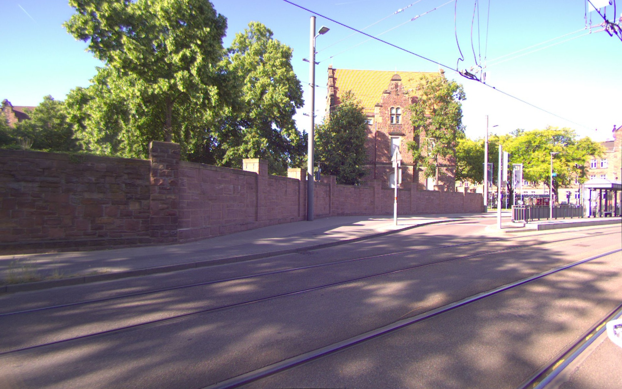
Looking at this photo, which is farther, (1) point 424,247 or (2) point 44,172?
(1) point 424,247

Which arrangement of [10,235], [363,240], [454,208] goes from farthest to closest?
[454,208]
[363,240]
[10,235]

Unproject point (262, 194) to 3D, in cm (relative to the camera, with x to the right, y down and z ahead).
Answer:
(-210, -11, 1327)

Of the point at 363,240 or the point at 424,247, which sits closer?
the point at 424,247

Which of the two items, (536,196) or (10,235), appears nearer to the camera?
(10,235)

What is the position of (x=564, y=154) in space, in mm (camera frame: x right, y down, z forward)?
(37454, -6114, 47555)

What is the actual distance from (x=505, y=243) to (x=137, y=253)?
1116cm

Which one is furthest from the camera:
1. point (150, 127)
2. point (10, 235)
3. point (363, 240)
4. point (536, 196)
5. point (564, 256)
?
point (536, 196)

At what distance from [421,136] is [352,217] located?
2279 centimetres

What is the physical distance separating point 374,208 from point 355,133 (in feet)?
19.5

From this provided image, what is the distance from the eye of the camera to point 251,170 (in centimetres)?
1267

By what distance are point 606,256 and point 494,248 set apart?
2.59 metres

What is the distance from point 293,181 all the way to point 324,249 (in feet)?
24.4

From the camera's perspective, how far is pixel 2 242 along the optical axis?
7.12m

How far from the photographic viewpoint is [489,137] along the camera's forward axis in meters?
58.7

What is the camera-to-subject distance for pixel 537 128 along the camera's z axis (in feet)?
157

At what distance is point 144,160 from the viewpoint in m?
8.72

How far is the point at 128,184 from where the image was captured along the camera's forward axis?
849 centimetres

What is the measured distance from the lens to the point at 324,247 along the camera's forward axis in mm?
9538

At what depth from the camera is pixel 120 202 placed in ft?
27.5

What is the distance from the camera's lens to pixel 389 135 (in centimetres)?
4363

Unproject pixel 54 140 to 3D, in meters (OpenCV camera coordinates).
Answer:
(-48.22, -10.00, 59.44)

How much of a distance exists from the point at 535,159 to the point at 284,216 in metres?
48.2
